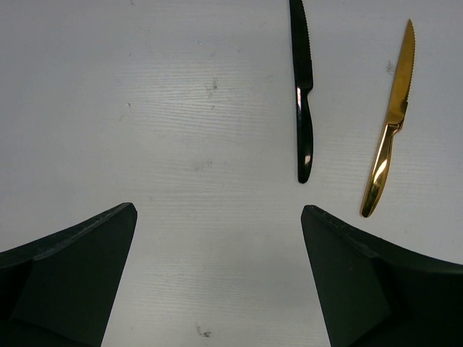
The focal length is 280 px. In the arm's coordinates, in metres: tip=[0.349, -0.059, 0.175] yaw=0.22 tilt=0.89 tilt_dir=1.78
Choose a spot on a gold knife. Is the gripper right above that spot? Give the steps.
Gold knife: pixel (402, 79)
Where the gripper would land: (221, 194)
Offset right in the image ≈ 0.194 m
Offset up in the image ≈ 0.127 m
Image right, in the arm's axes = (cos(yaw), sin(yaw)) = (cos(0.22), sin(0.22)) = (0.976, 0.218)
Image up, in the arm's axes = (-sin(yaw), cos(yaw)) = (-0.218, 0.976)
Move = offset right × image right + offset up × image up = 0.194 × (0.976, 0.218) + 0.127 × (-0.218, 0.976) = (0.162, 0.166) m
Goal = tip + move = (0.349, -0.059) + (0.162, 0.166) = (0.511, 0.107) m
Distance to move = √(0.162² + 0.166²) = 0.232 m
Lined up (within 0.02 m)? 0.232 ≥ 0.02, so no
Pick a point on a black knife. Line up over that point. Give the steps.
Black knife: pixel (299, 32)
Where the gripper would land: (221, 194)
Offset right in the image ≈ 0.082 m
Offset up in the image ≈ 0.173 m
Image right, in the arm's axes = (cos(yaw), sin(yaw)) = (cos(0.22), sin(0.22)) = (0.976, 0.218)
Image up, in the arm's axes = (-sin(yaw), cos(yaw)) = (-0.218, 0.976)
Move = offset right × image right + offset up × image up = 0.082 × (0.976, 0.218) + 0.173 × (-0.218, 0.976) = (0.042, 0.187) m
Goal = tip + move = (0.349, -0.059) + (0.042, 0.187) = (0.391, 0.128) m
Distance to move = √(0.042² + 0.187²) = 0.192 m
Lined up already (within 0.02 m)? 0.192 ≥ 0.02, so no
